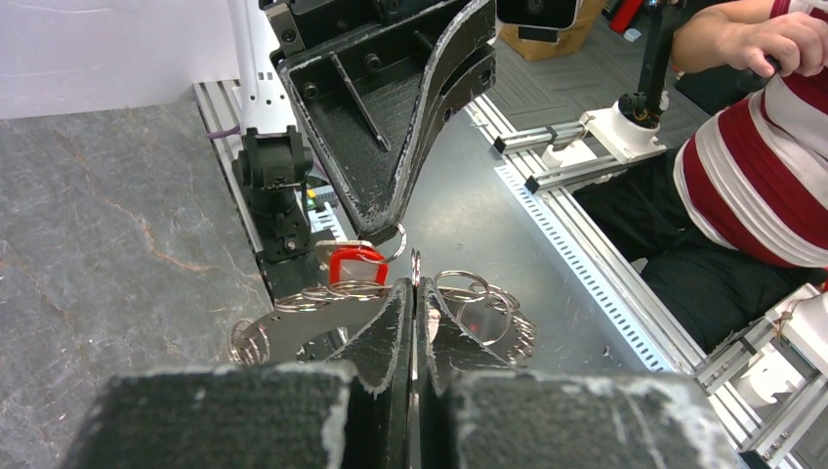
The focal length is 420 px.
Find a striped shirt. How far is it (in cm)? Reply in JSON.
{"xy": [751, 163], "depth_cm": 75.3}
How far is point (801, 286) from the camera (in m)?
0.795
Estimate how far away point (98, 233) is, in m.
0.543
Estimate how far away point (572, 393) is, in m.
0.032
